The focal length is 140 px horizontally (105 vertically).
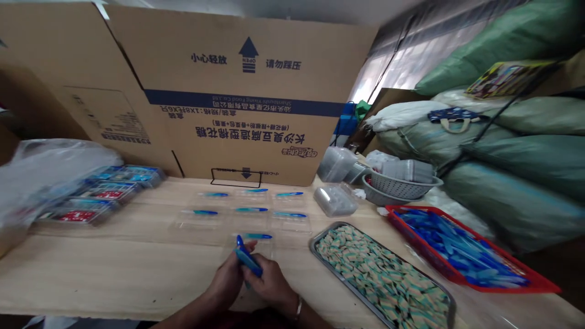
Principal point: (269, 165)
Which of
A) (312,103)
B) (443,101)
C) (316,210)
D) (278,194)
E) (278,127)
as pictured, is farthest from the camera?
(443,101)

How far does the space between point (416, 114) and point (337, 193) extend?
989mm

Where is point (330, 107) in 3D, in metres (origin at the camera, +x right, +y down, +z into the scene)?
(0.193, -0.244, 0.459)

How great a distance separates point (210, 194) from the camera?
63.1cm

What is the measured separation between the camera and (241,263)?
0.953 ft

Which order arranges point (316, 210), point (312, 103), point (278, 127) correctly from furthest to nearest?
point (316, 210) > point (278, 127) > point (312, 103)

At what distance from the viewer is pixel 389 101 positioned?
1.218m

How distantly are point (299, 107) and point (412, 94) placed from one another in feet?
4.148

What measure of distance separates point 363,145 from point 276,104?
1.475m

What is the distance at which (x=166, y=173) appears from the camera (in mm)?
744

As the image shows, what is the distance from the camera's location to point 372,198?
2.226 ft

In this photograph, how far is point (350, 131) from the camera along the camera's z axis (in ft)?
5.490

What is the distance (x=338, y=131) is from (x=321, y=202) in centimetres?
140.3

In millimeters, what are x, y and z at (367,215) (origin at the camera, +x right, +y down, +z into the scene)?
(405, 277, 600)

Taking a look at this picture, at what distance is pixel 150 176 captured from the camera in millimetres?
620

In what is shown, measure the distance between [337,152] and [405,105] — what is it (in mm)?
912

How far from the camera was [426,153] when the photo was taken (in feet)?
2.869

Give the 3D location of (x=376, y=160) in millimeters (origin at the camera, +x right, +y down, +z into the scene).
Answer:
(478, -27, 648)

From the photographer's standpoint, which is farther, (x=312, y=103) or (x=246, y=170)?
(x=246, y=170)

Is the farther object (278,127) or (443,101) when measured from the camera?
(443,101)

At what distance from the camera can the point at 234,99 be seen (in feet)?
1.501

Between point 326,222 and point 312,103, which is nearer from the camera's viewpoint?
point 312,103

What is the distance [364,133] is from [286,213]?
1313 millimetres
